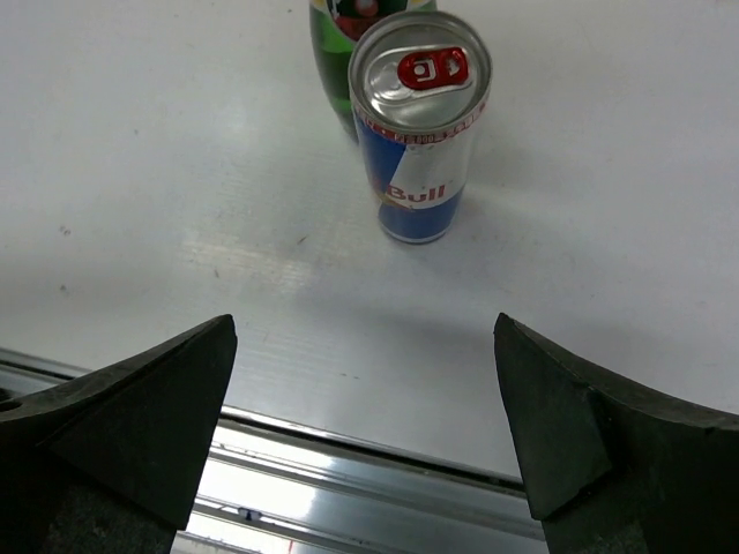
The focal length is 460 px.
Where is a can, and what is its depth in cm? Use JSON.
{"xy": [422, 64], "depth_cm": 16.0}
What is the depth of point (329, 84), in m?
0.242
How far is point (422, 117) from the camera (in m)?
0.158
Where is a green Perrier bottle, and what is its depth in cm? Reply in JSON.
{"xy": [340, 22], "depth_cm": 19.9}
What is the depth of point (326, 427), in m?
0.263
